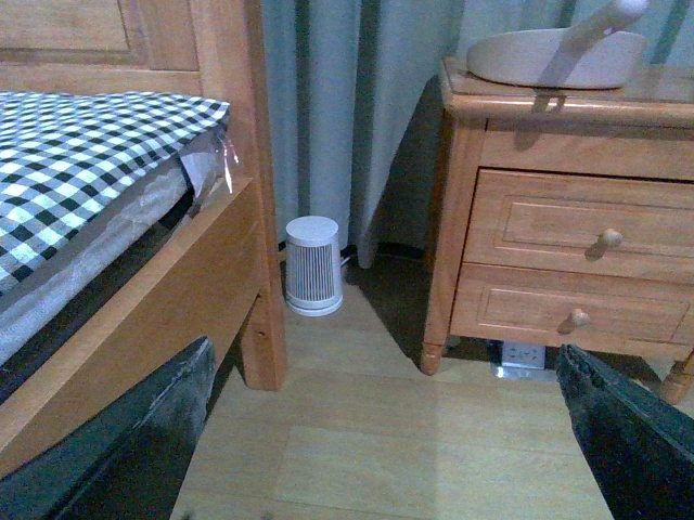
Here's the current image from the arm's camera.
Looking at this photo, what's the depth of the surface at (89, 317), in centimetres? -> 30.1 centimetres.
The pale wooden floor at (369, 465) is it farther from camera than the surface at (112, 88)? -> Yes.
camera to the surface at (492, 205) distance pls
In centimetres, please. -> 58.9 centimetres.
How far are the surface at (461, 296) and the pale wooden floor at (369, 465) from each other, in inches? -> 11.5 inches.
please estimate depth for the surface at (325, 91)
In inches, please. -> 32.2 inches.
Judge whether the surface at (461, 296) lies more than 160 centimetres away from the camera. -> No.
